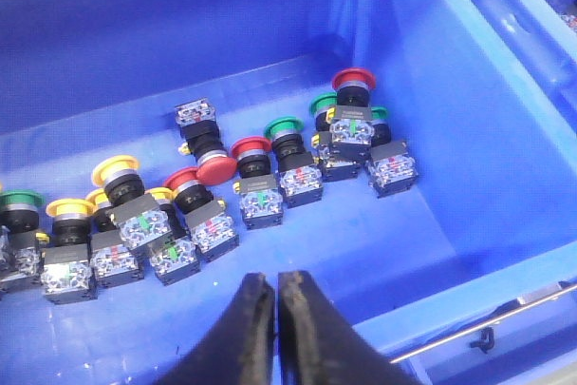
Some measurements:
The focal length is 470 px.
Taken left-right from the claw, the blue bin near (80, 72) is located 16.5 centimetres left.
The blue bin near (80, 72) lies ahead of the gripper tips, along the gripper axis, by 33.0 centimetres.
